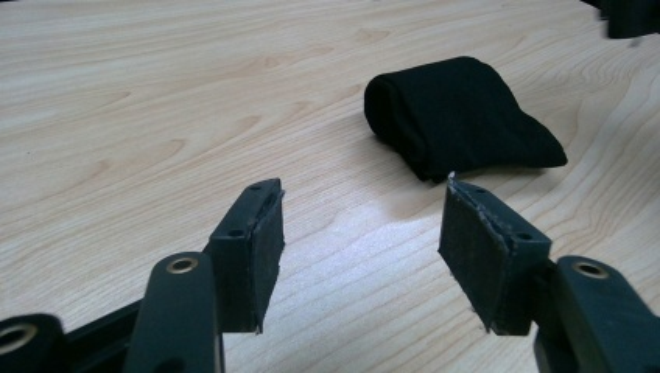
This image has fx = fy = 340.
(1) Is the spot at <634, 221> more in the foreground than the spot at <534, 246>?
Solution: no
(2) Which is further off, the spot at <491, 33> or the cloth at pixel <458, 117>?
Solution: the spot at <491, 33>
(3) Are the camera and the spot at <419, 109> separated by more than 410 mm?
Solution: no
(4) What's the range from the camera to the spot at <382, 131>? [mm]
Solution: approximately 212 mm
